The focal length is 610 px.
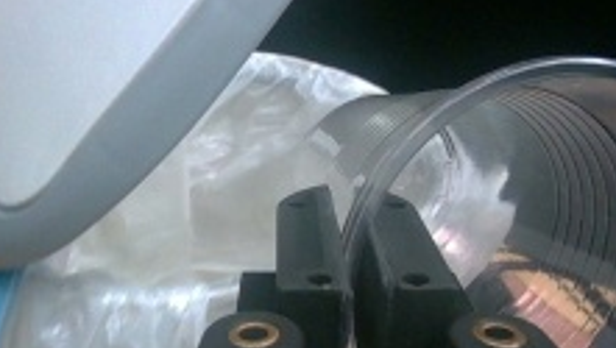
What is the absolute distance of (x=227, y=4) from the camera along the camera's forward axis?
131 mm

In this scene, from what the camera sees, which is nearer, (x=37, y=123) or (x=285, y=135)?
(x=37, y=123)

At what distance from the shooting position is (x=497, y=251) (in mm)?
202

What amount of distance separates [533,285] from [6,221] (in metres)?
0.158

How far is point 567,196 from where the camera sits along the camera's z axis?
18.7cm

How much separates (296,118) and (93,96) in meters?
0.209

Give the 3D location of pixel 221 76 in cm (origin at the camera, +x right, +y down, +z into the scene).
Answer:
(-1.9, -2.1, 13.3)

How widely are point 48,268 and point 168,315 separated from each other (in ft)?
0.124

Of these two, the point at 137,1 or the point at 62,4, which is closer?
the point at 137,1

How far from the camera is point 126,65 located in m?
0.138

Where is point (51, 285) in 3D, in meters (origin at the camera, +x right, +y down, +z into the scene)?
(-0.074, 0.032, 0.170)

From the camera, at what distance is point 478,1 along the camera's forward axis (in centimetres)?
125.8

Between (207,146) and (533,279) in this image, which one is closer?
(533,279)

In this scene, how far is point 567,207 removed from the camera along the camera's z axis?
188 millimetres

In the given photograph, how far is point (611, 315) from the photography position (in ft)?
0.585

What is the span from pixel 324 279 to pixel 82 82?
3.60 inches

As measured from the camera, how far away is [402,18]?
134.2 centimetres

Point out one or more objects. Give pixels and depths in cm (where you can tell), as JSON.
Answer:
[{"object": "clear plastic cup", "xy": [556, 232]}, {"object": "lid", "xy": [98, 40], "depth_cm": 14.8}]
